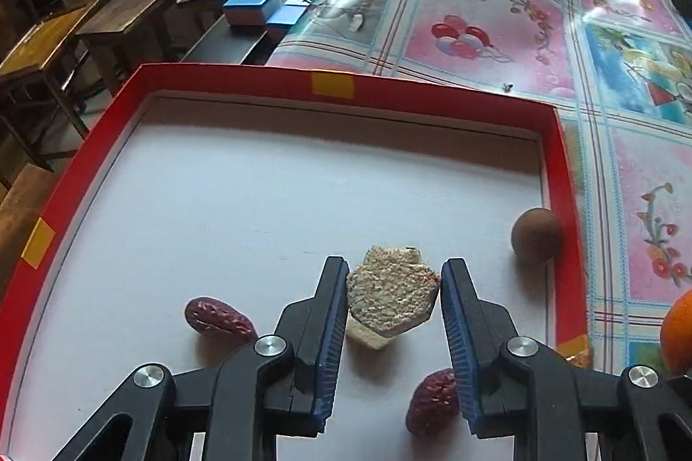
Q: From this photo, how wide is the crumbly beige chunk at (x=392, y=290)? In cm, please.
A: approx. 2.5 centimeters
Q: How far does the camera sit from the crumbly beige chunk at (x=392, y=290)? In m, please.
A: approx. 0.111 meters
